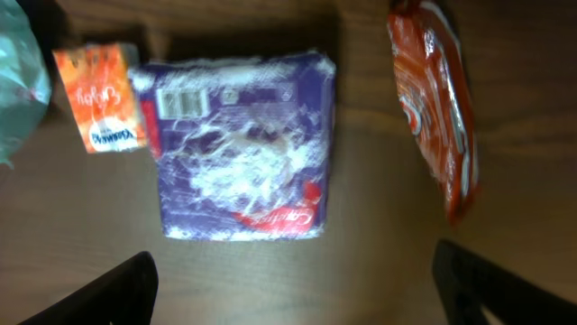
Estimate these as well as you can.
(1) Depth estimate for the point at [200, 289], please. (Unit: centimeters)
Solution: Around 29.8 centimeters.
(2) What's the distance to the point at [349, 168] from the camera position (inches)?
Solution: About 9.9 inches from the camera.
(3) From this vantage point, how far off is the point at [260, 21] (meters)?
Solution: The camera is 0.213 meters from the point at [260, 21].
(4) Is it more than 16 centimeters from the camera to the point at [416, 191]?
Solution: Yes.
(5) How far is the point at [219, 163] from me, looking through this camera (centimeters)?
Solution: Approximately 18.4 centimeters.
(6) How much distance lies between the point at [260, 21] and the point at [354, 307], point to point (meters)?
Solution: Around 0.286 meters, point to point.
